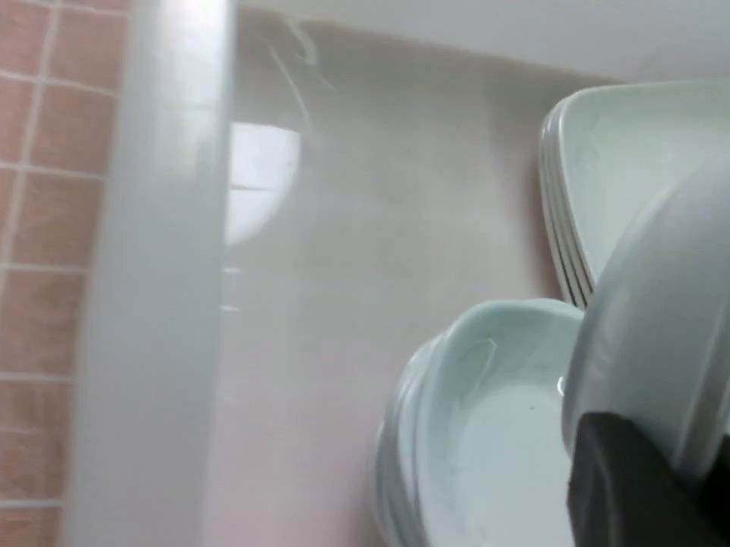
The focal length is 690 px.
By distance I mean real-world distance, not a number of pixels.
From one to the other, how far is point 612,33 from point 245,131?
243 millimetres

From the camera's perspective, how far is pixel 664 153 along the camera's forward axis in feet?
1.30

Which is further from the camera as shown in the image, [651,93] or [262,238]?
[651,93]

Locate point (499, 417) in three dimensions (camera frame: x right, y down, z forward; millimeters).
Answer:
(53, 57, 268)

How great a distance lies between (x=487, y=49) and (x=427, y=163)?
0.10m

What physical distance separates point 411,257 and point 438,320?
35mm

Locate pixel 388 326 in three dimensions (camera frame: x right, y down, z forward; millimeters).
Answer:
(11, 25, 328)

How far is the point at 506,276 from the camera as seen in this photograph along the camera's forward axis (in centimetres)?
36.0

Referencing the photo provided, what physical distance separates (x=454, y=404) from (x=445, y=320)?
0.328ft

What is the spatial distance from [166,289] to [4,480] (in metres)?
0.09

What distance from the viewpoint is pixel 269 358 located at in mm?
303

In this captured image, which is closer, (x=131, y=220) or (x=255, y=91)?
(x=131, y=220)

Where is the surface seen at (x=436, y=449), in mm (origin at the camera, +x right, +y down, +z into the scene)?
(24, 60, 233)

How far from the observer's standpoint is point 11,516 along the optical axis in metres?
0.25

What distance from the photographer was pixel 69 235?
297mm

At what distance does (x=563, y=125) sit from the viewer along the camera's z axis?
14.41 inches

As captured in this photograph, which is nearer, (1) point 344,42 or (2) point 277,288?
(2) point 277,288

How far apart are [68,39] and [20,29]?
0.02 metres

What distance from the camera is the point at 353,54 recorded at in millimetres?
387

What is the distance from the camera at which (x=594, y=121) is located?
357 mm

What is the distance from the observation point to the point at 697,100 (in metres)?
0.41
